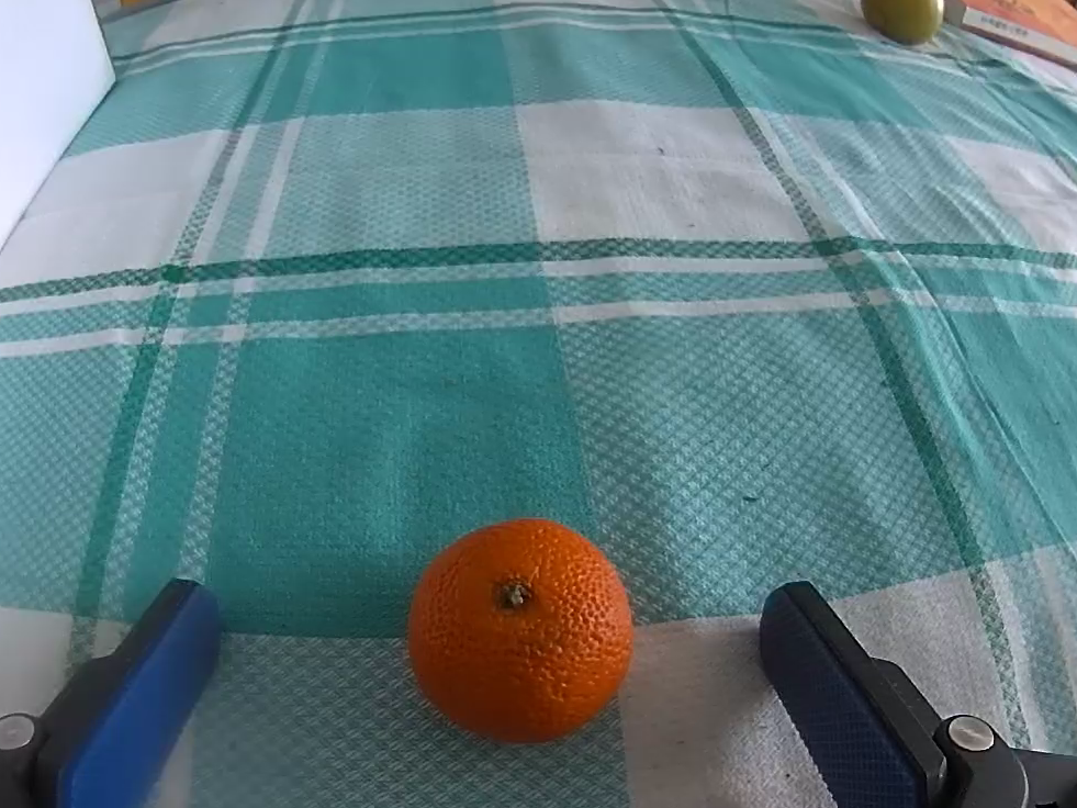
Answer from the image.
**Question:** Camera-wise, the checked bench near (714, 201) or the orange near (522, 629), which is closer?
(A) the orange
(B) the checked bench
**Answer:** (A)

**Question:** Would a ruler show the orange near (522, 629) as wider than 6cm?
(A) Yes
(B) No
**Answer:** (B)

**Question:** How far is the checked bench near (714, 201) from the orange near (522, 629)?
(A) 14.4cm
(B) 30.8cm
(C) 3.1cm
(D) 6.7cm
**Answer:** (A)

